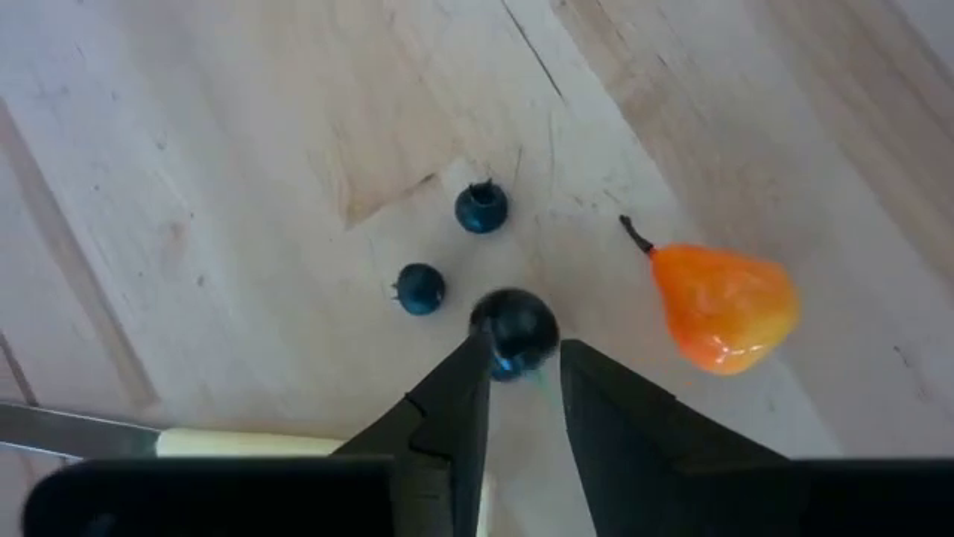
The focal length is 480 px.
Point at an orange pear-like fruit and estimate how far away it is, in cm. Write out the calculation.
Location: (731, 297)
Endpoints: (683, 352), (715, 249)
Apparent span = √((715 - 683)² + (352 - 249)²) = 108 px
Physical span ≈ 2.7 cm
Distance = focal length × physical span / apparent span = 480 × 2.7 / 108 = 12.0 cm
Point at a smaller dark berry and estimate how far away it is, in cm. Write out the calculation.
Location: (482, 206)
Endpoints: (463, 226), (501, 188)
Apparent span = √((501 - 463)² + (226 - 188)²) = 54 px
Physical span ≈ 1.5 cm
Distance = focal length × physical span / apparent span = 480 × 1.5 / 54 = 13.3 cm
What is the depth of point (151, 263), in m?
0.163
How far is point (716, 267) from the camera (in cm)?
11.7
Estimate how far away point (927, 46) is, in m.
0.129
